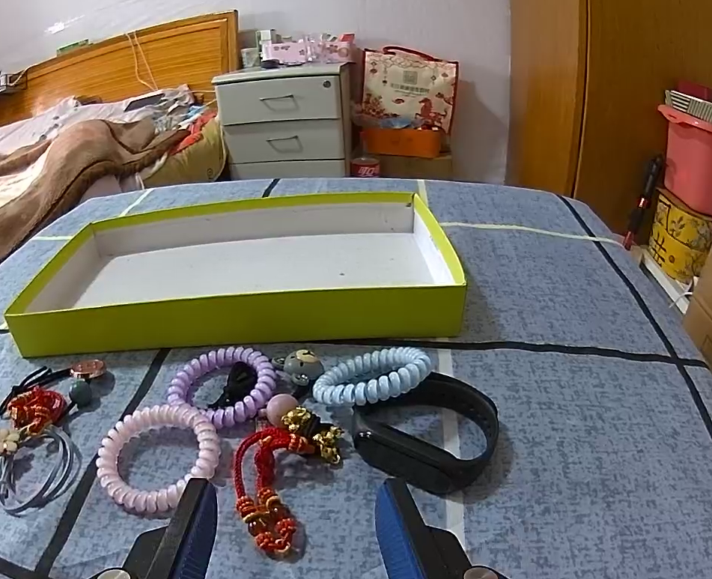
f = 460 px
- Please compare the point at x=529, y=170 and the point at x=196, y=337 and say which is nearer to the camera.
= point at x=196, y=337
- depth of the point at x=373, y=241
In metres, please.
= 0.359
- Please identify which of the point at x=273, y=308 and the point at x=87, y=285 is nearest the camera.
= point at x=273, y=308
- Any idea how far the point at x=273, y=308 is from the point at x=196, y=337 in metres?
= 0.048
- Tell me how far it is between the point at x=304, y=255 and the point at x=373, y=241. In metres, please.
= 0.056
